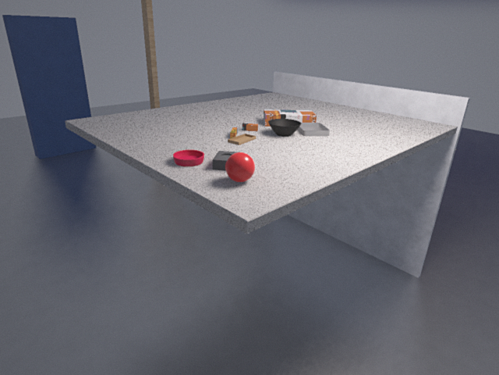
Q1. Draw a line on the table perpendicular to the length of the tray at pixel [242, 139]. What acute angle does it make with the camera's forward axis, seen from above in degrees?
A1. 54

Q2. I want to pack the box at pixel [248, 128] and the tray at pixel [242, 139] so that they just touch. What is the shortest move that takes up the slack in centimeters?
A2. 7.0

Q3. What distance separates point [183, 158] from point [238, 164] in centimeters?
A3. 22.7

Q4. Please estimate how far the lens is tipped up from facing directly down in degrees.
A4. 66

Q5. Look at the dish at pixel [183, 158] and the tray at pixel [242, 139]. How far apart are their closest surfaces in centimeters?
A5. 16.5

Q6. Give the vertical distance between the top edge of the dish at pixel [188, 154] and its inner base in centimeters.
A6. 1.6

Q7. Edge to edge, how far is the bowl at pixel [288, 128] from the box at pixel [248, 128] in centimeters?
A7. 4.5

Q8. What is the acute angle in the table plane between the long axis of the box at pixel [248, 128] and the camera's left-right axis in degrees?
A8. 5

